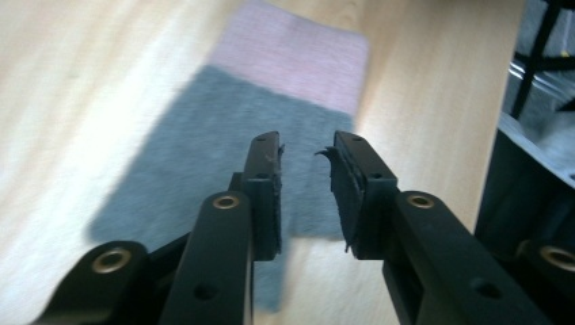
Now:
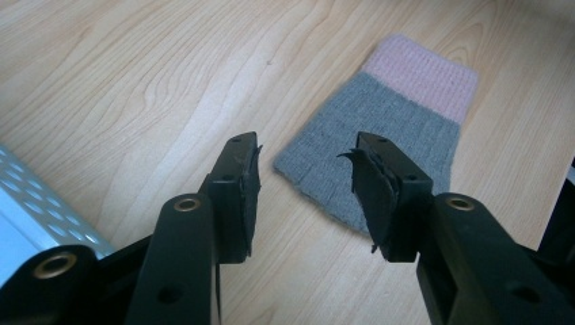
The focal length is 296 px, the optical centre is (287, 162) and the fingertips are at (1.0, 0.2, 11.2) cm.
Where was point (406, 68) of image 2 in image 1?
[268, 48]
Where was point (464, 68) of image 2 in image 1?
[348, 33]
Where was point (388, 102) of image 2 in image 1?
[247, 103]
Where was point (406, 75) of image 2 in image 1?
[269, 58]
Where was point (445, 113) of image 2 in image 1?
[329, 102]
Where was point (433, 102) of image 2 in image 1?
[310, 90]
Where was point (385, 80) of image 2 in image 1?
[241, 71]
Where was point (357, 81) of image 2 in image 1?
[201, 81]
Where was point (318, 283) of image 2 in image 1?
out of view
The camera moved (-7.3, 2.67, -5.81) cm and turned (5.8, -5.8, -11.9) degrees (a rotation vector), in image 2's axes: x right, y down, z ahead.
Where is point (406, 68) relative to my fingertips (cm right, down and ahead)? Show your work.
In image 1: (268, 48)
Lens distortion: small
Corrected for the turn = (268, 48) rotated by (-5.8, 5.8, 11.9) degrees = (318, 82)
Shift in x = 318 − 406 = -88 px
Pixels from centre = 318 − 287 = 31 px
Depth = (focal length × move right − pixels from centre × move ahead) ÷ shift = (296 × (-7.3) − 31 × (-5.81)) ÷ (-88) = (-2160.8 − (-180.11)) ÷ (-88) = -1980.69 ÷ (-88) = 22.5 cm
Right of the camera ≈ 9.1 cm
Down from the camera ≈ -7.3 cm
From the fingertips = (right, down, depth) − fingertips = (9.1, -7.3, 22.5) − (1.0, 0.2, 11.2) = (8.1, -7.5, 11.3) cm
Between the fingers? no
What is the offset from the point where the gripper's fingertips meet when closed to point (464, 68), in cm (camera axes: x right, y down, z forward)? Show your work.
In image 1: (348, 33)
Lens distortion: small
Corrected for the turn = (348, 33) rotated by (-5.8, 5.8, 11.9) degrees = (399, 82)
Shift in x = 399 − 464 = -65 px
Pixels from centre = 399 − 287 = 112 px
Depth = (focal length × move right − pixels from centre × move ahead) ÷ shift = (296 × (-7.3) − 112 × (-5.81)) ÷ (-65) = (-2160.8 − (-650.72)) ÷ (-65) = -1510.08 ÷ (-65) = 23.2 cm
Right of the camera ≈ 14.0 cm
Down from the camera ≈ -7.5 cm
From the fingertips = (right, down, depth) − fingertips = (14.0, -7.5, 23.2) − (1.0, 0.2, 11.2) = (13.0, -7.7, 12.0) cm
Between the fingers? no
